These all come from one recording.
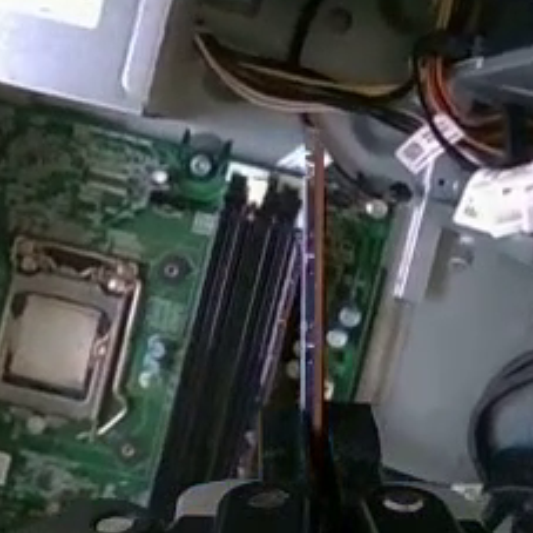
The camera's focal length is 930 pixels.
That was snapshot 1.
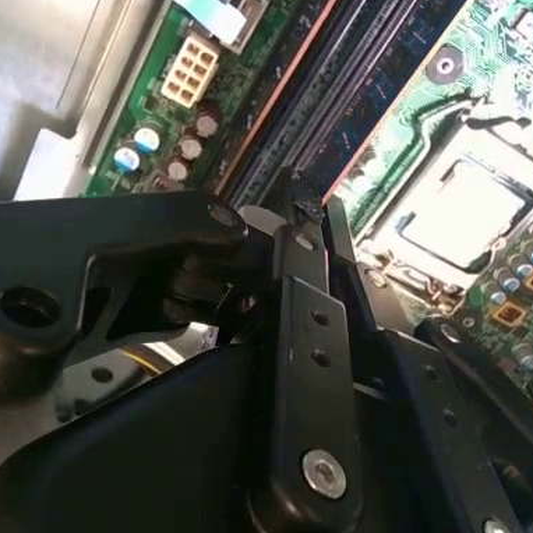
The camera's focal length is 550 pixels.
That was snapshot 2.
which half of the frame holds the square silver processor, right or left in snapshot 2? right
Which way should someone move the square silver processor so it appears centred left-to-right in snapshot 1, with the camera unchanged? right
